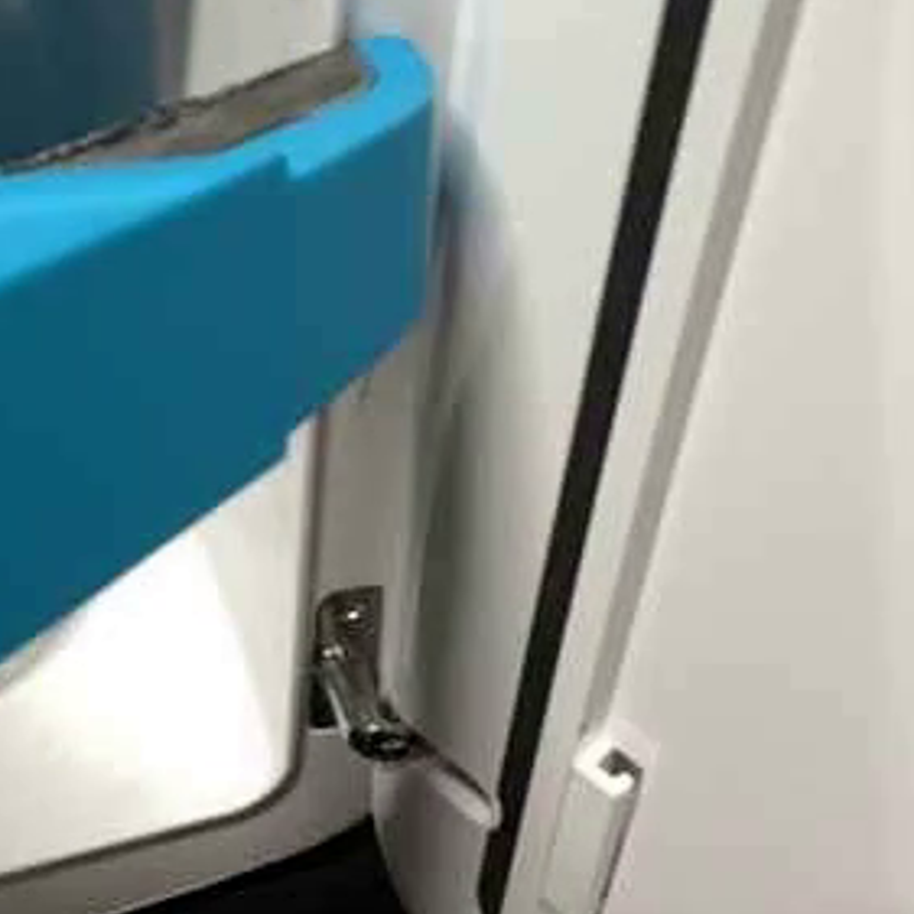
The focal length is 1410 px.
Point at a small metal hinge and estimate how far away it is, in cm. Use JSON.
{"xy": [352, 616], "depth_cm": 23.6}
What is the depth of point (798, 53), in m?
0.142
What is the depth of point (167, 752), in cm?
26.2
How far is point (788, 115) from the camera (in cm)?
14.6
